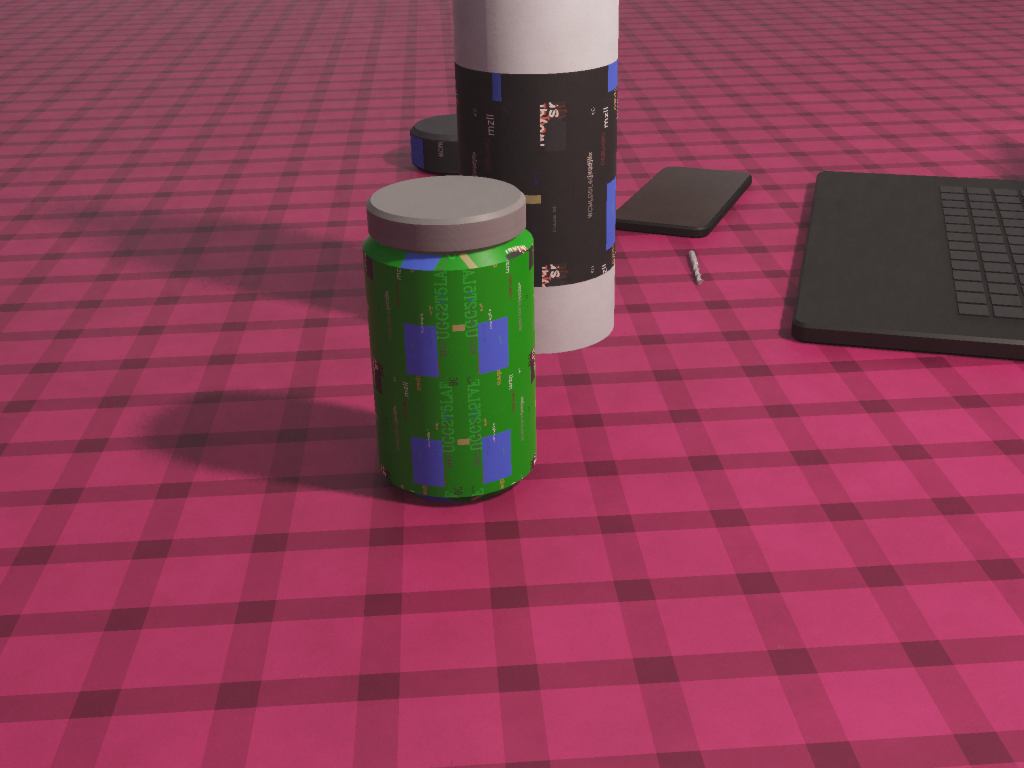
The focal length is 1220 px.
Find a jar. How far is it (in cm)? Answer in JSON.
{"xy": [452, 335], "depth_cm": 49.8}
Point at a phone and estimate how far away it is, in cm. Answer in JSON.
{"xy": [682, 202], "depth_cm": 91.0}
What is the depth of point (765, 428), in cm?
59.6
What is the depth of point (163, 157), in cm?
109.8
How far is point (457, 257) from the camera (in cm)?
48.8
